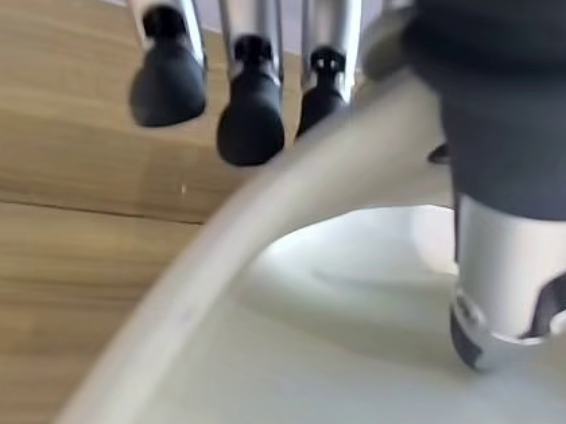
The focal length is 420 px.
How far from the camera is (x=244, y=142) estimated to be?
0.138 metres

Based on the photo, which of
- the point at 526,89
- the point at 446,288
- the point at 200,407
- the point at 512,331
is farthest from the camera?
the point at 446,288

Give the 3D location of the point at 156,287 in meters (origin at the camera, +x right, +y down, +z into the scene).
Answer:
(-0.044, 0.027, 0.151)

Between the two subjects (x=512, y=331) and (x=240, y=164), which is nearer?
(x=512, y=331)

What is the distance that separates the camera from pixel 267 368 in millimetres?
129

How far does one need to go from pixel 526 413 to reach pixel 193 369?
0.100 m

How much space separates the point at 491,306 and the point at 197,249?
0.091 m

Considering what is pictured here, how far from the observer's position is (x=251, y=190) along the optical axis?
129mm

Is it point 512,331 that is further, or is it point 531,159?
point 512,331

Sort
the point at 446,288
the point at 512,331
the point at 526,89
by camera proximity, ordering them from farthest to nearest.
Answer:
1. the point at 446,288
2. the point at 512,331
3. the point at 526,89

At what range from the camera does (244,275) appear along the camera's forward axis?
0.157m

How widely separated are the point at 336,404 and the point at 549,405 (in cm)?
6.5

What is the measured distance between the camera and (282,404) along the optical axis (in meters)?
0.120

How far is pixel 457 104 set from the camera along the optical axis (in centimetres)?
6.0

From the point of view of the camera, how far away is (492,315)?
83mm

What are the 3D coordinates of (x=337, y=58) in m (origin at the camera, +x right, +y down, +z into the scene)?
(0.019, -0.052, 0.147)

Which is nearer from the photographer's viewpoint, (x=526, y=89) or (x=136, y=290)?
(x=526, y=89)

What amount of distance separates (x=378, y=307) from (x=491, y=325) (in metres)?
0.073

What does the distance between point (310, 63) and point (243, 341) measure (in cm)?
9.7

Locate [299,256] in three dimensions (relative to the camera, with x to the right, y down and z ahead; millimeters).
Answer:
(7, 18, 175)

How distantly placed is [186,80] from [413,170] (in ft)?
0.224

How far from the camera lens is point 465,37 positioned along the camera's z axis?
0.056 m

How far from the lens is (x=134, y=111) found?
0.129 m
